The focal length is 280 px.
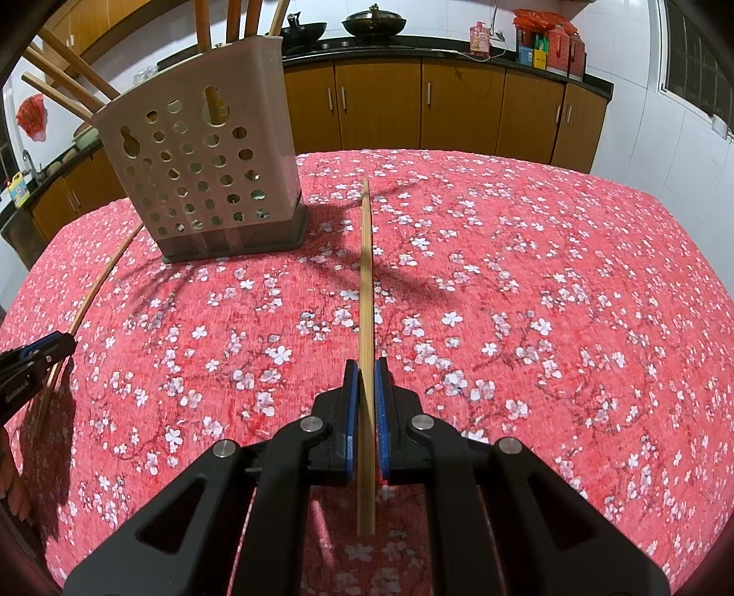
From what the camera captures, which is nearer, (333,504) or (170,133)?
(333,504)

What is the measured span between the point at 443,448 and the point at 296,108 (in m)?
1.359

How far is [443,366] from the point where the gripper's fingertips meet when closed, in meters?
0.036

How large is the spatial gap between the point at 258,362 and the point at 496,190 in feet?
0.830

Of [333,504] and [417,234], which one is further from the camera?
[417,234]

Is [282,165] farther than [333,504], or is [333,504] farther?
[282,165]

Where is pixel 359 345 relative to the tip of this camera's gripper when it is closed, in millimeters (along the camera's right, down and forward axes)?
(-5, -13, 7)

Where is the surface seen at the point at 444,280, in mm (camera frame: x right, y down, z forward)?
(47, -10, 167)

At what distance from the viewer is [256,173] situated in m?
0.152

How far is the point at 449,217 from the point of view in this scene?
212mm

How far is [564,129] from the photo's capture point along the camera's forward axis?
1.064m

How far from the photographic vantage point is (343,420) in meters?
0.082

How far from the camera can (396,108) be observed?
1.073m

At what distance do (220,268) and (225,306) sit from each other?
0.130ft

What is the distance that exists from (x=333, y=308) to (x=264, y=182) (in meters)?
0.088

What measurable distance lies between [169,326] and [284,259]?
0.092 m

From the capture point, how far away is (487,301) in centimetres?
15.5

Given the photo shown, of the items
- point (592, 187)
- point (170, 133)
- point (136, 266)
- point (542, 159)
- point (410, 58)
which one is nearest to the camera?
point (170, 133)

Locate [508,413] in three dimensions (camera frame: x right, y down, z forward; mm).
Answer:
(66, 54, 112)

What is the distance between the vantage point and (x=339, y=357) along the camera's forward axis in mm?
137

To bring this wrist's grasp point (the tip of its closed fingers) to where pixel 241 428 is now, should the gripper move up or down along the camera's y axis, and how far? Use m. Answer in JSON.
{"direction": "down", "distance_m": 0.025}

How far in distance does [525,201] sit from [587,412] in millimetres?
205

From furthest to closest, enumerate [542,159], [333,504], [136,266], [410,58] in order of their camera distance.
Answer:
[542,159], [410,58], [136,266], [333,504]

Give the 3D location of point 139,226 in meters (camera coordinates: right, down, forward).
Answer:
(-0.268, -0.084, 0.246)

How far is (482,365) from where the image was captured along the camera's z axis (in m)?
0.130

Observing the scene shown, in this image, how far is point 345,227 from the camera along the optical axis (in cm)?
20.6

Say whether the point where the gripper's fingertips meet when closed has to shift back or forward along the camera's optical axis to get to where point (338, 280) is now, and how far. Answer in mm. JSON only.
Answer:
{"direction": "forward", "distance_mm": 42}
